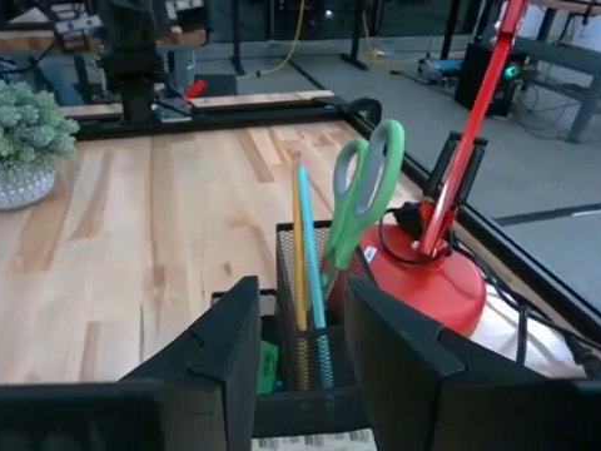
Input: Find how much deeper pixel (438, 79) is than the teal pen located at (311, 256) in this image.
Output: 142.2 in
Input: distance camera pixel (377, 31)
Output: 187.6 in
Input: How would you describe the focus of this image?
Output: The image is slightly soft and blurry, but the main objects are still easy to make out.
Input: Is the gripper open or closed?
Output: Open
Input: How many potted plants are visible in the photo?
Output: One
